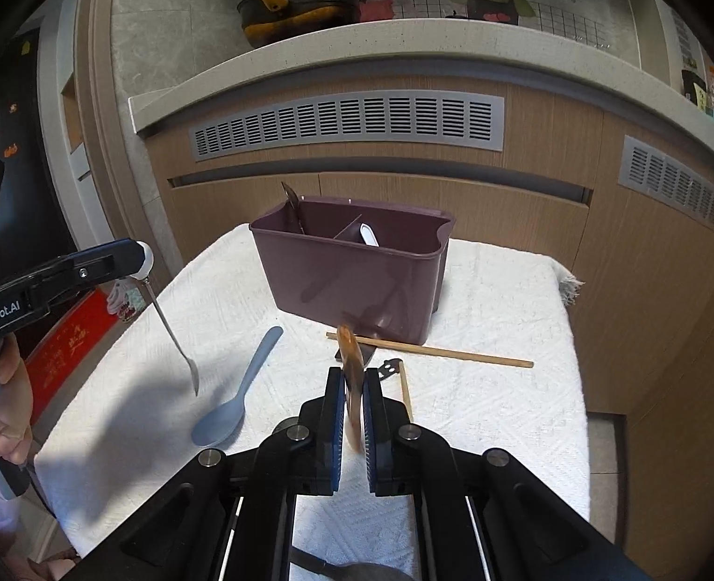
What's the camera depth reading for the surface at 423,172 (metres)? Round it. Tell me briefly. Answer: Roughly 0.40 m from the viewpoint.
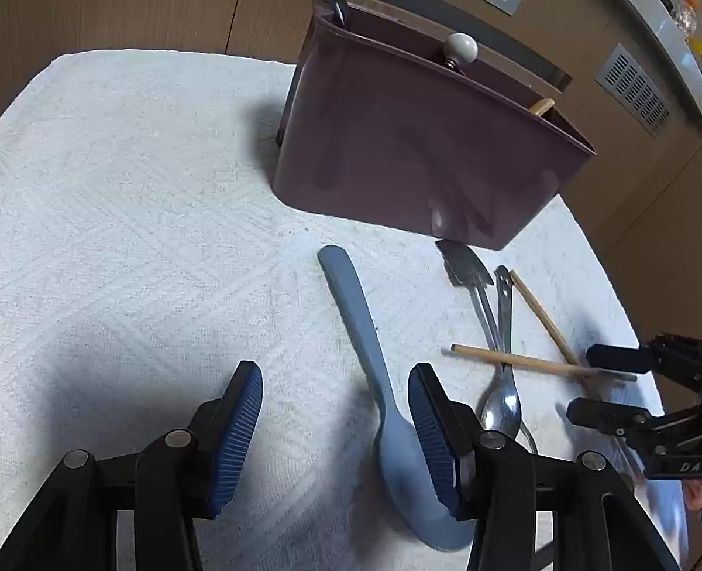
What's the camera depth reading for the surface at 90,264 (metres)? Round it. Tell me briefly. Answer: Roughly 0.13 m from the viewpoint.
